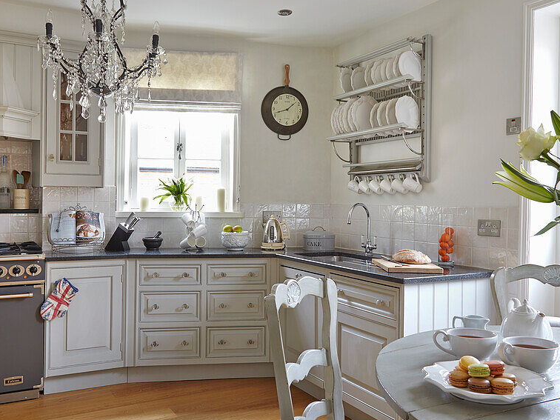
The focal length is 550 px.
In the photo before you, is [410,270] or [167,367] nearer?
[410,270]

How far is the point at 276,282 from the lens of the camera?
3977mm

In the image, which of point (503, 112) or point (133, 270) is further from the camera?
point (133, 270)

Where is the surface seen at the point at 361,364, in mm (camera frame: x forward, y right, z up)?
(3106, 453, -863)

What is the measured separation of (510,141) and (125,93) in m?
2.09

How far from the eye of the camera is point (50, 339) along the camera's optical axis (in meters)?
3.56

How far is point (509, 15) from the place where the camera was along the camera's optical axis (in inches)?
122

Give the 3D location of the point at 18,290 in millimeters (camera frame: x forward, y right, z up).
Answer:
(3455, -1663, -514)

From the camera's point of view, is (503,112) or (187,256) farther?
(187,256)

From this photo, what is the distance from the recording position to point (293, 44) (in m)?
4.60

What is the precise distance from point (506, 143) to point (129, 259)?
8.27 ft

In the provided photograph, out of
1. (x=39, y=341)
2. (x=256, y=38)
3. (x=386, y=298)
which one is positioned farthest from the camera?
(x=256, y=38)

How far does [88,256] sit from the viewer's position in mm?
3652

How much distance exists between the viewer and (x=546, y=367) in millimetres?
1398

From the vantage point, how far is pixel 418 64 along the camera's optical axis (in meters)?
3.62

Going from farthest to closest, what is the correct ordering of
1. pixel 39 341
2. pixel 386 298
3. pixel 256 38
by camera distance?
1. pixel 256 38
2. pixel 39 341
3. pixel 386 298

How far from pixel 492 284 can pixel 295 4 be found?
2395 mm

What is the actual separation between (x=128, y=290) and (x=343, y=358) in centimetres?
156

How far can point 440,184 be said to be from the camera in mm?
3542

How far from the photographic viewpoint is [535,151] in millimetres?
1251

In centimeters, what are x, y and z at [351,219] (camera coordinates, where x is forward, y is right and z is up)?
(443, 57, -8)

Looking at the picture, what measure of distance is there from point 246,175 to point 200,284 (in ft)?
3.46

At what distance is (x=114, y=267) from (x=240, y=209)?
1.16 metres
